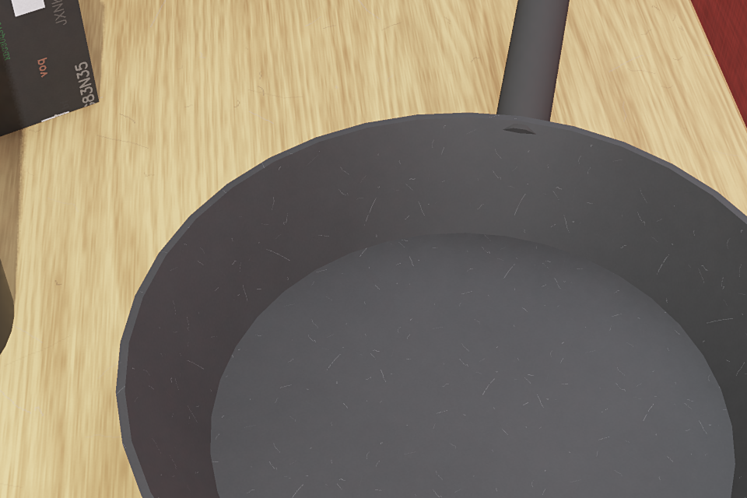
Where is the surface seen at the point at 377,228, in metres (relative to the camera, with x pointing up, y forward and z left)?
(0.008, 0.529, -0.001)

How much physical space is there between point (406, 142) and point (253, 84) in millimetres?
113

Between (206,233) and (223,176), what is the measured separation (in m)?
0.081

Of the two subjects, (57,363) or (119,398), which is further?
(57,363)

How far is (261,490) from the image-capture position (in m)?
0.452

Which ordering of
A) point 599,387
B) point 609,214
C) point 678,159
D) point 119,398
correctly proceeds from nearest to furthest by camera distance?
point 119,398
point 599,387
point 609,214
point 678,159

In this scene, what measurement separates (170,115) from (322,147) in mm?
107

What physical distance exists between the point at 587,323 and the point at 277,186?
129 millimetres

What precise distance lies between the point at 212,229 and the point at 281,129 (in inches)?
4.22

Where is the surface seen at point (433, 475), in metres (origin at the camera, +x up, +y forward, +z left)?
(-0.078, 0.456, -0.021)

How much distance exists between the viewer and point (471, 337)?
49.8cm

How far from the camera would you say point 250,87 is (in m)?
0.604

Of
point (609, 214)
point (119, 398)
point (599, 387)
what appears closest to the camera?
point (119, 398)

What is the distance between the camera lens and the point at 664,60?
2.020 ft

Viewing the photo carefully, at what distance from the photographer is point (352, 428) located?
46.9 centimetres

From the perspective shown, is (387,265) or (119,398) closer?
(119,398)

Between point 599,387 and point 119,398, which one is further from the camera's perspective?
point 599,387

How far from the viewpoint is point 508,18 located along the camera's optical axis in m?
0.638

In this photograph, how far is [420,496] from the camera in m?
0.450

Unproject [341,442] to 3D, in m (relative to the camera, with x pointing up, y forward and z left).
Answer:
(-0.068, 0.465, 0.011)

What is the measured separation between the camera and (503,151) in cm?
52.4

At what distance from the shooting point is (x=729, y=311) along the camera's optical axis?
0.484 metres

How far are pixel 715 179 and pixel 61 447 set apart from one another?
0.291 metres
